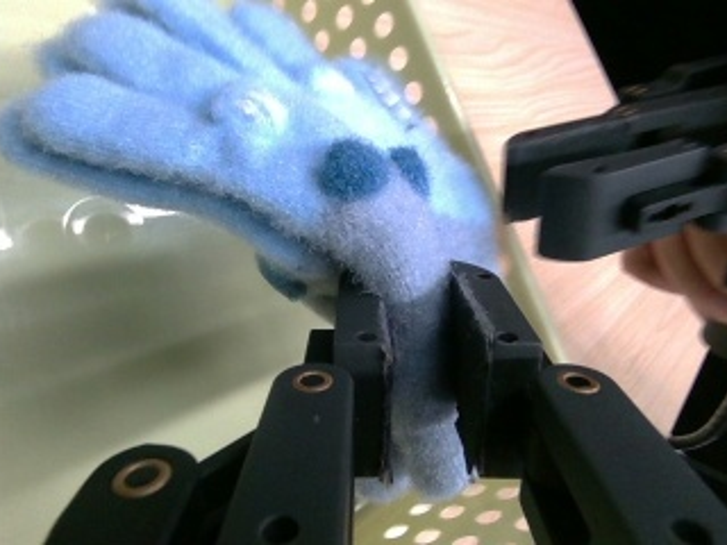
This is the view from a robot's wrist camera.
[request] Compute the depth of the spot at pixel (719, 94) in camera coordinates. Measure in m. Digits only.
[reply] 0.154
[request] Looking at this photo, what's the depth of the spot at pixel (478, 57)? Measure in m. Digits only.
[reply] 0.392
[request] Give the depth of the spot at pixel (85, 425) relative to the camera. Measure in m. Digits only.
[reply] 0.150
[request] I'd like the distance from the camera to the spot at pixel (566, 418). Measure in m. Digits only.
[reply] 0.054
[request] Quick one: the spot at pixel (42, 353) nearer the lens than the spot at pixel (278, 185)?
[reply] no
